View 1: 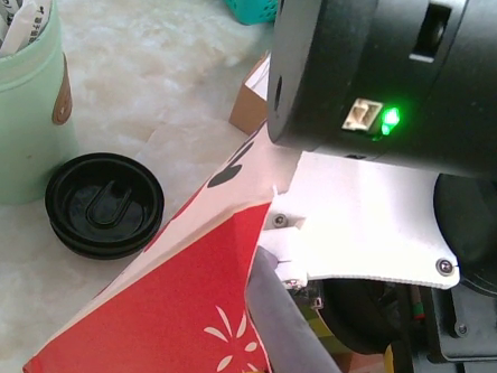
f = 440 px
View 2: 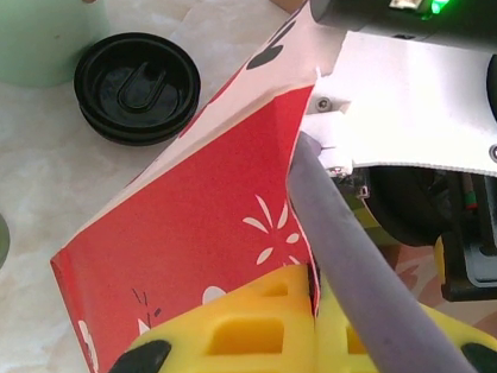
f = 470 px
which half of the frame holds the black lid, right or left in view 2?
left
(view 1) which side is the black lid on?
left
